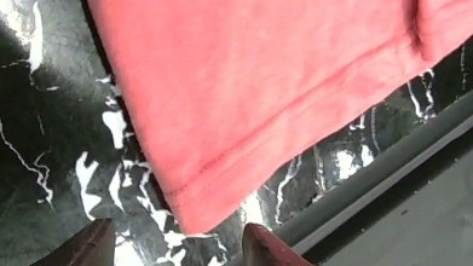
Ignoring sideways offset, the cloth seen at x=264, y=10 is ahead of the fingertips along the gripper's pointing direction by 0.077 meters.
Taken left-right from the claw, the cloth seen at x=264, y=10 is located 0.031 meters right.
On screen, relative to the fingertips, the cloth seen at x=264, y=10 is higher.
